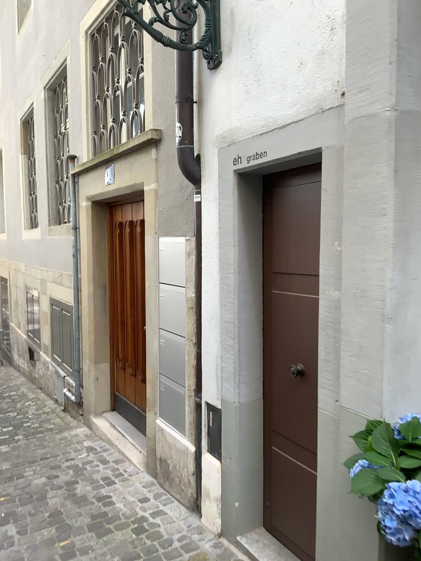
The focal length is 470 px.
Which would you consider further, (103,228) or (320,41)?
(103,228)

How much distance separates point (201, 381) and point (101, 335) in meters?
2.16

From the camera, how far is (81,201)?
459cm

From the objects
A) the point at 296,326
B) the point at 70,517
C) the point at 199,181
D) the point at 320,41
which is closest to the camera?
the point at 320,41

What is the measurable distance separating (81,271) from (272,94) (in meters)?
3.16

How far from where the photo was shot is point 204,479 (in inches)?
108

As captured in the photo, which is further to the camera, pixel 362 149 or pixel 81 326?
pixel 81 326

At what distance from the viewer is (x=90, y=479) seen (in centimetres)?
348

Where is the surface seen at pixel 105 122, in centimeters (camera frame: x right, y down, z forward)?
(-95, -140, 420)

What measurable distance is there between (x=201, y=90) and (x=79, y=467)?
117 inches

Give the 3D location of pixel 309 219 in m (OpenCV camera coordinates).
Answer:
(0.44, -0.27, 2.13)

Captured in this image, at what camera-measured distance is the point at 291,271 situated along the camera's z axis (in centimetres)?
227

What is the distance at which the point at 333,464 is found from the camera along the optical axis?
182cm

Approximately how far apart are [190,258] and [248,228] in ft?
1.66

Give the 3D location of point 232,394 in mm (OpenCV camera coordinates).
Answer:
(110, 606, 2459)

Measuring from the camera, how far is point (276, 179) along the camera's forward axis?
93.9 inches

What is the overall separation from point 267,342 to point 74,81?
12.4 feet

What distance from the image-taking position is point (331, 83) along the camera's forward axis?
1.75 m

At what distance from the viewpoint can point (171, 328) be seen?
3.14 m

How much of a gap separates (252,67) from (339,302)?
1170 mm

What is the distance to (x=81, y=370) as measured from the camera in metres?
4.84

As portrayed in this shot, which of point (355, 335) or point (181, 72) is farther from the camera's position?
point (181, 72)

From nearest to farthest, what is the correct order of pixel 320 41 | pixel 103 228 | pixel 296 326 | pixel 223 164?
pixel 320 41 → pixel 296 326 → pixel 223 164 → pixel 103 228
